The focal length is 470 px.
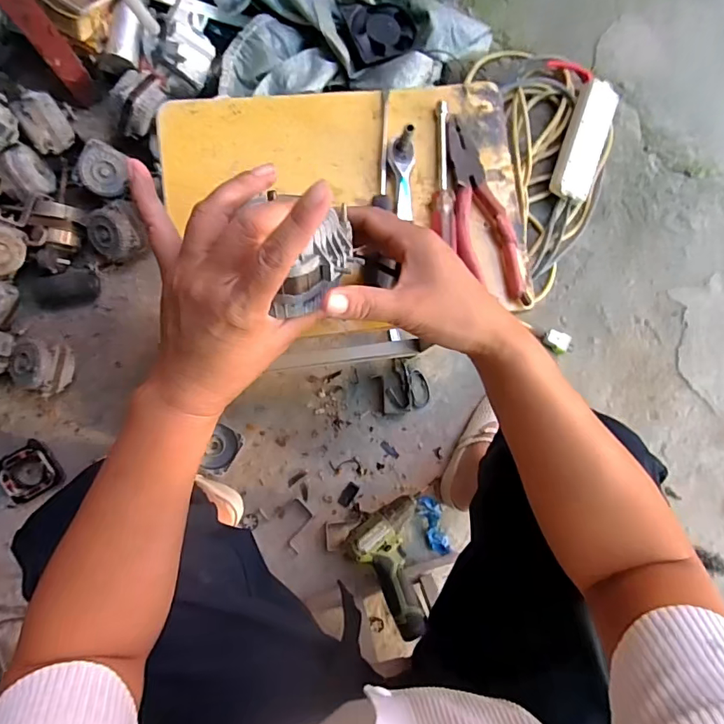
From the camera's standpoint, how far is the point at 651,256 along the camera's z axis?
0.96 m

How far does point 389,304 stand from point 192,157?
10.64 inches

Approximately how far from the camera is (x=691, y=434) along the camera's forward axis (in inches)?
36.61

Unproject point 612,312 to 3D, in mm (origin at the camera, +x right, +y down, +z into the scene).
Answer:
(499, -100, 946)

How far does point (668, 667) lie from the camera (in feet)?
0.81

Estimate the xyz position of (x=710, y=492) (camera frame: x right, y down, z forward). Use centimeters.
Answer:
(67.9, 25.3, 92.4)

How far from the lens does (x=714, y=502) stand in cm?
92.1

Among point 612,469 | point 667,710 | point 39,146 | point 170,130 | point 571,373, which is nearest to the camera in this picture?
point 667,710

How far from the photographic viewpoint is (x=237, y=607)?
1.336 feet

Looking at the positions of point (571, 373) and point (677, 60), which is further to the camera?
point (677, 60)

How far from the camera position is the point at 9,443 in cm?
80.4

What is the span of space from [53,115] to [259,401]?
56.4 cm

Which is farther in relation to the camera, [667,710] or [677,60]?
[677,60]

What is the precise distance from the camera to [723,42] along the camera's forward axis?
105.6 cm

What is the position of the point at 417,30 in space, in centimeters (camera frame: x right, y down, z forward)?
(9.8, -58.9, 84.5)

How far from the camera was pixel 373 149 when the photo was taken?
458 mm

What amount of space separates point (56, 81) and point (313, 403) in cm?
66.7

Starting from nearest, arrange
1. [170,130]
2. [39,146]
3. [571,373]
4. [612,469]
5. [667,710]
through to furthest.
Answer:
[667,710], [612,469], [170,130], [39,146], [571,373]

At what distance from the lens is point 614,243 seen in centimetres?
95.5

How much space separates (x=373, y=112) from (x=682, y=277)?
812 mm

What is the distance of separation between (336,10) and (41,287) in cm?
71.1

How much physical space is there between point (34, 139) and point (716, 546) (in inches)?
55.22

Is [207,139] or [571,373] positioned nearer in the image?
[207,139]
